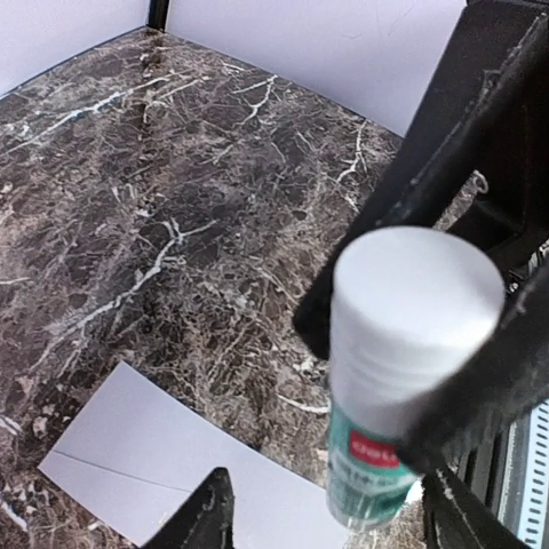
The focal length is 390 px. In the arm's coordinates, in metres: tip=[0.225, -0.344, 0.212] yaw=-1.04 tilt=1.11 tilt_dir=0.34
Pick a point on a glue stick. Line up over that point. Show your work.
Glue stick: at (418, 294)
Going straight down, the gripper lands at: (330, 484)
Error right in the image ≈ -0.012 m, after correcting for the viewing angle (in raw pixels, the point is right of the landing spot)
Error up in the image ≈ 0.013 m
Image right, in the arm's axes = (cos(yaw), sin(yaw)) = (cos(-1.04), sin(-1.04)) = (0.506, -0.862)
Image up, in the arm's axes = (-sin(yaw), cos(yaw)) = (0.862, 0.506)
Move = error right × image right + error up × image up = -0.012 × (0.506, -0.862) + 0.013 × (0.862, 0.506) = (0.005, 0.017) m
Goal = tip + move = (0.225, -0.344) + (0.005, 0.017) = (0.230, -0.327) m
Distance to move = √(0.005² + 0.017²) = 0.018 m
Already lined up (within 0.02 m)? 0.018 < 0.02, so yes
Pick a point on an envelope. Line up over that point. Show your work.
Envelope: at (136, 451)
Going straight down, the gripper lands at: (330, 484)
Error right in the image ≈ -0.074 m
Error up in the image ≈ 0.035 m
Image right, in the arm's axes = (cos(yaw), sin(yaw)) = (cos(-1.04), sin(-1.04)) = (0.506, -0.862)
Image up, in the arm's axes = (-sin(yaw), cos(yaw)) = (0.862, 0.506)
Move = error right × image right + error up × image up = -0.074 × (0.506, -0.862) + 0.035 × (0.862, 0.506) = (-0.007, 0.081) m
Goal = tip + move = (0.225, -0.344) + (-0.007, 0.081) = (0.218, -0.263) m
Distance to move = √((-0.007)² + 0.081²) = 0.081 m
Already lined up (within 0.02 m)? 0.081 ≥ 0.02, so no
